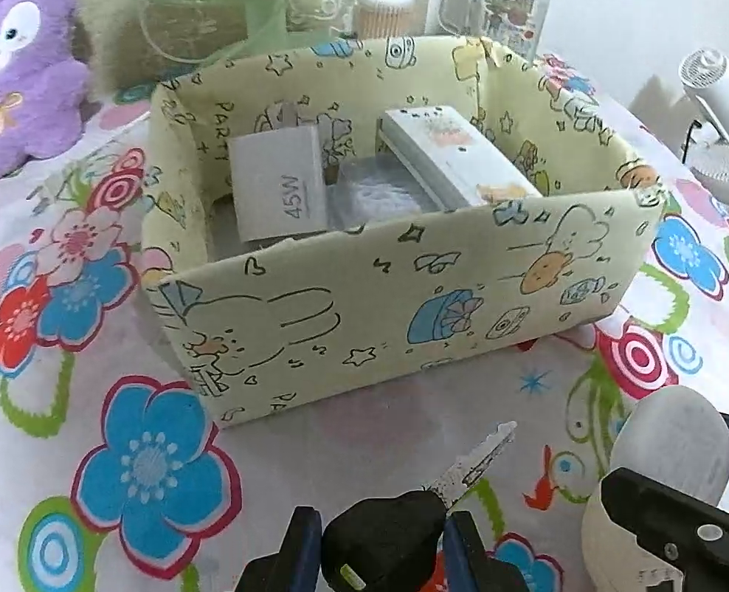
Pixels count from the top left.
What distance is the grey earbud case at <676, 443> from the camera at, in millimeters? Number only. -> 117
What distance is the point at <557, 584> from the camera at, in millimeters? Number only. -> 149
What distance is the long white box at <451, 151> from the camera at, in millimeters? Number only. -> 224
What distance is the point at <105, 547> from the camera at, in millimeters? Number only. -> 153
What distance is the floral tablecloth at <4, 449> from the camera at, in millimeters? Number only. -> 178
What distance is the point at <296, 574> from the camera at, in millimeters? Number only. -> 80
